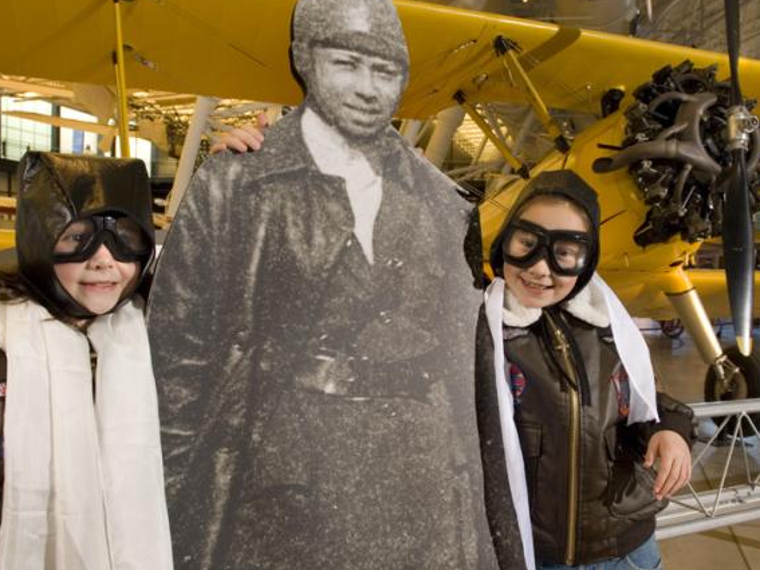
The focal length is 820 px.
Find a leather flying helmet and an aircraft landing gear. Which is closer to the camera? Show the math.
Leather flying helmet: pixel (89, 204), depth ≈ 119.9 cm
Aircraft landing gear: pixel (721, 361), depth ≈ 430.1 cm
Compare the depths: 119.9 < 430.1
Answer: leather flying helmet
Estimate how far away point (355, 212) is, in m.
1.272
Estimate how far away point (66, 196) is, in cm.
119.4
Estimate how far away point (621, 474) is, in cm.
151.6
